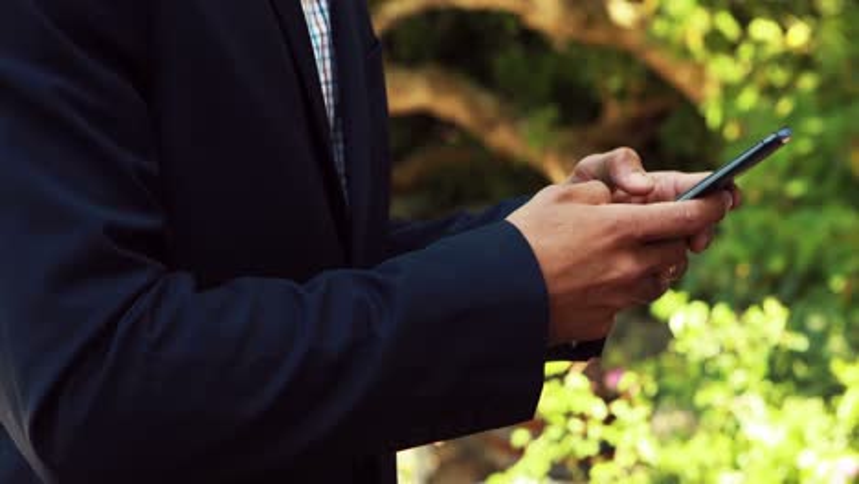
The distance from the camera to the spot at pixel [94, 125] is 1.7 meters.
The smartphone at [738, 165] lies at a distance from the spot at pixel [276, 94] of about 0.4 meters.
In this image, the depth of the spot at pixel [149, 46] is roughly 1.7 meters.
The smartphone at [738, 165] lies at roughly 1.8 meters from the camera.
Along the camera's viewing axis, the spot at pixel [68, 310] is 1.6 meters out.
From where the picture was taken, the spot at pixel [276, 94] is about 1.8 meters away.
